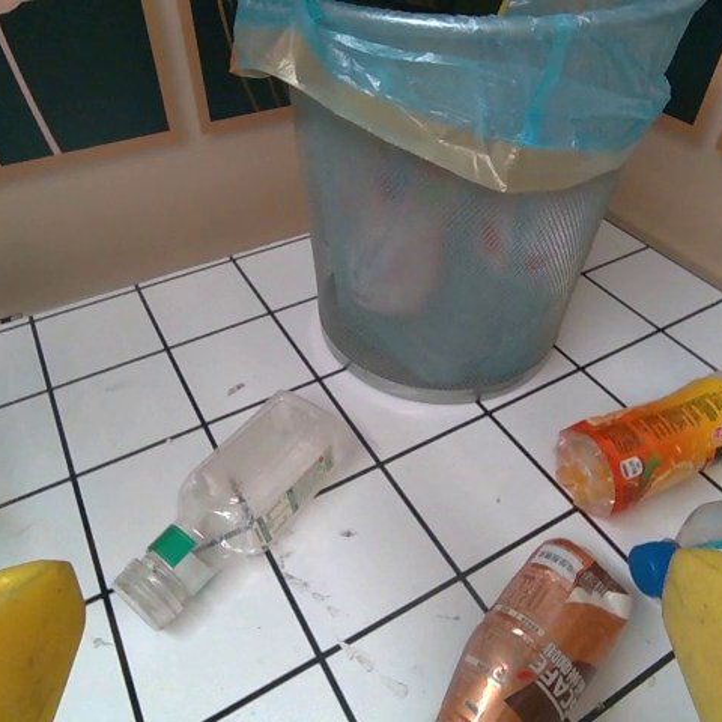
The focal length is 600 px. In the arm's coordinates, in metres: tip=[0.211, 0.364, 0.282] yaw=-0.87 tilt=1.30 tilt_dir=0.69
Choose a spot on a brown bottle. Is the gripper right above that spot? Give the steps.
Brown bottle: at (537, 634)
Spot straight below the gripper: below the picture
Gap right in the picture ≈ 0.089 m
Gap up in the picture ≈ 0.085 m
Picture right, in the arm's axes = (cos(yaw), sin(yaw)) = (cos(-0.87), sin(-0.87)) = (0.645, -0.764)
Picture up, in the arm's axes = (-sin(yaw), cos(yaw)) = (0.764, 0.645)
Move = gap right * picture right + gap up * picture up = 0.089 * (0.645, -0.764) + 0.085 * (0.764, 0.645) = (0.122, -0.013) m
Goal = tip + move = (0.211, 0.364) + (0.122, -0.013) = (0.333, 0.351) m
Distance to move = sqrt(0.122^2 + (-0.013)^2) = 0.123 m
Lined up (within 0.02 m)? 0.123 >= 0.02, so no
